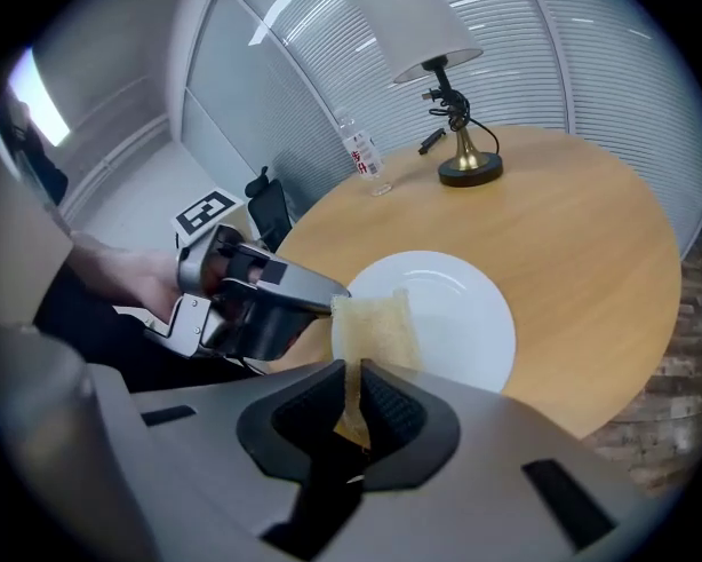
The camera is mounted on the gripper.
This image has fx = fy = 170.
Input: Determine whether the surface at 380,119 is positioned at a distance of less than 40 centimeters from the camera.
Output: no
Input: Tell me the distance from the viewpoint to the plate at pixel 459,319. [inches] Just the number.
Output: 5.3
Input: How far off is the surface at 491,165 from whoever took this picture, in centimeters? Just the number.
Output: 22.0
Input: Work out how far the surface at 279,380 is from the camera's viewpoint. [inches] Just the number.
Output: 2.8
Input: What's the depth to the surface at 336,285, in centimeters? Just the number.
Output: 14.1
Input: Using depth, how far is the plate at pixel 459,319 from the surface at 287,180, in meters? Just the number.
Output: 1.729
